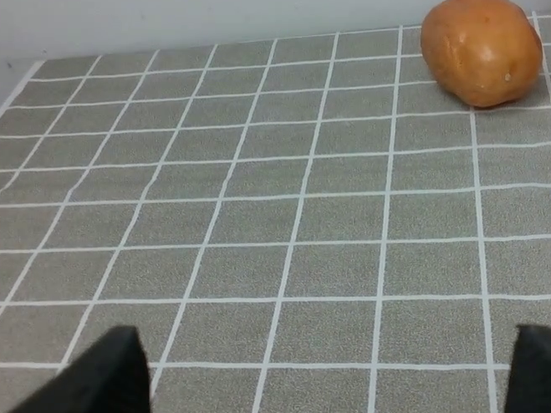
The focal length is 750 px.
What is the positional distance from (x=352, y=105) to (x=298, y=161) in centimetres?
6.6

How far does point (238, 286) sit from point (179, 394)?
0.06m

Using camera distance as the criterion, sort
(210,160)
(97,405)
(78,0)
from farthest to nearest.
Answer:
1. (78,0)
2. (210,160)
3. (97,405)

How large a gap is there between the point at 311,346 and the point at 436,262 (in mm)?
74

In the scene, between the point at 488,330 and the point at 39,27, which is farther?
the point at 39,27

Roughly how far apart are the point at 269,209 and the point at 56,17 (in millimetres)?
301

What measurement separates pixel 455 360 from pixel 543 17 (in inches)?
12.77

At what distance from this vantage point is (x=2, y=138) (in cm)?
51.8

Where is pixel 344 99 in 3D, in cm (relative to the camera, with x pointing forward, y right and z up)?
(48.7, 4.5, 6.9)

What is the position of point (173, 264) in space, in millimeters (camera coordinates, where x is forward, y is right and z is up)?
(382, -51, -29)

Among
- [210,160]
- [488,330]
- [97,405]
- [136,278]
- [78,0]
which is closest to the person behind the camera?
[97,405]

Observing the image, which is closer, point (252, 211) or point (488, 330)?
point (488, 330)

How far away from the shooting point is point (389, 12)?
0.57m

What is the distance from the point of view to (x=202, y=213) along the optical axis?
412mm

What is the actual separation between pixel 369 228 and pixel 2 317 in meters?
0.18

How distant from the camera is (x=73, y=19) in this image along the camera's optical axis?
603mm

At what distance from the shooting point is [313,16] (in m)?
0.58

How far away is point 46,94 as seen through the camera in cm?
56.2

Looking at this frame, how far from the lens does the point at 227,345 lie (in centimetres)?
33.2

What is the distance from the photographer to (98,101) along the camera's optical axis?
0.54 m

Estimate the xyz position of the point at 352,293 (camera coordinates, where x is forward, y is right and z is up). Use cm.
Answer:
(34.5, 3.5, -4.0)

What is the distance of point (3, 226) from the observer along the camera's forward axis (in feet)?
1.42

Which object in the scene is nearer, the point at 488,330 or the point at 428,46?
the point at 488,330
